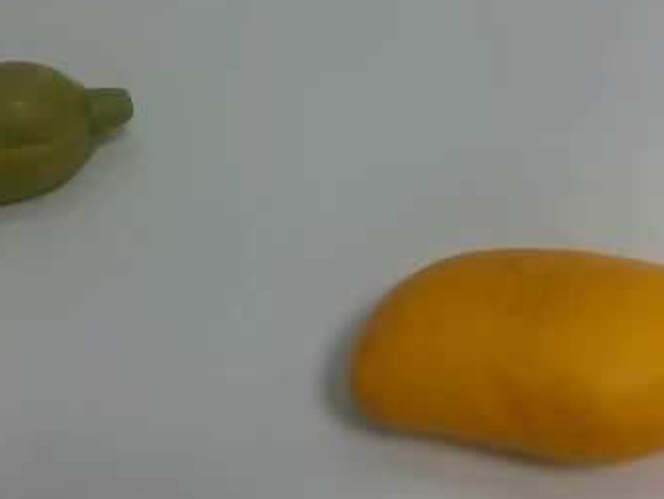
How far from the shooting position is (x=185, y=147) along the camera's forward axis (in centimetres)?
46.1

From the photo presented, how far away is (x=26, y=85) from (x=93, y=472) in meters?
0.141

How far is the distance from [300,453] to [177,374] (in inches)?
2.03

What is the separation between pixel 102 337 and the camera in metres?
0.420

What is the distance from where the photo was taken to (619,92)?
18.09 inches

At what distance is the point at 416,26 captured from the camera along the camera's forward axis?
0.484m

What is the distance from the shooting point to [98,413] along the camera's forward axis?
1.329 ft

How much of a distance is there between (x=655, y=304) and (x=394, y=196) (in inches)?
4.81

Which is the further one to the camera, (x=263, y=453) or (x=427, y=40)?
(x=427, y=40)

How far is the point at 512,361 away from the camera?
1.118ft

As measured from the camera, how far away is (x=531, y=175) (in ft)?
1.452

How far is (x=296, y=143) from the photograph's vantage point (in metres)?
0.457

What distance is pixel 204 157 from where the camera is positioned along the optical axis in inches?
17.99

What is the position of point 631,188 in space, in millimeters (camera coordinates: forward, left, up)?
(437, -110, 22)

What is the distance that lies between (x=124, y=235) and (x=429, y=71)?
0.136 metres

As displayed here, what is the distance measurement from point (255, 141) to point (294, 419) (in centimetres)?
11.6

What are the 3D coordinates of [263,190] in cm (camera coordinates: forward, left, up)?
(44.7, 2.6, 2.2)

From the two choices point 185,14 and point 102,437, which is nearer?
point 102,437

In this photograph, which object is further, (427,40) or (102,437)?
(427,40)

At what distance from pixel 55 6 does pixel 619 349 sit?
29.0 centimetres

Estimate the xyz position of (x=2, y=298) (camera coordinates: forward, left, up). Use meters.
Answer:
(0.432, 0.118, -0.017)
